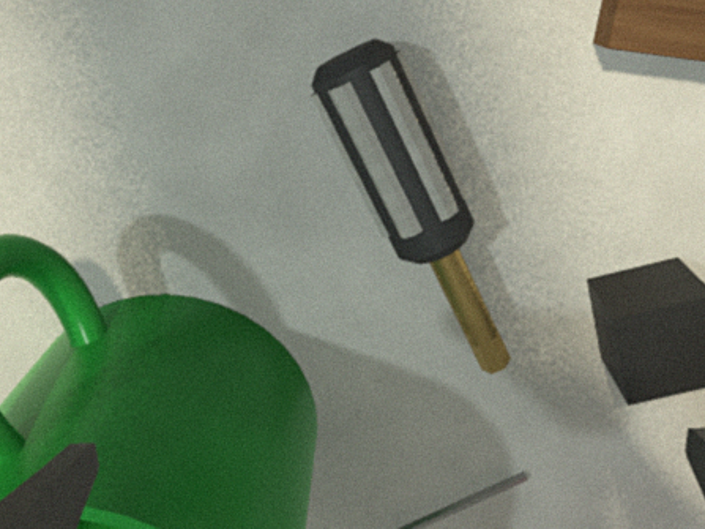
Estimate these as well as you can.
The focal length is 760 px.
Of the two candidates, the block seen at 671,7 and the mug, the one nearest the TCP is the mug.
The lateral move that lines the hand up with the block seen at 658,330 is 69 millimetres to the right.
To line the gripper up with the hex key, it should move 26 millimetres to the right and 88 millimetres down.
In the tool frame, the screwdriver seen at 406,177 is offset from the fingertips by 4 millimetres to the right, 23 millimetres up and 76 millimetres forward.
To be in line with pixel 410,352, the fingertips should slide 7 millimetres to the right.
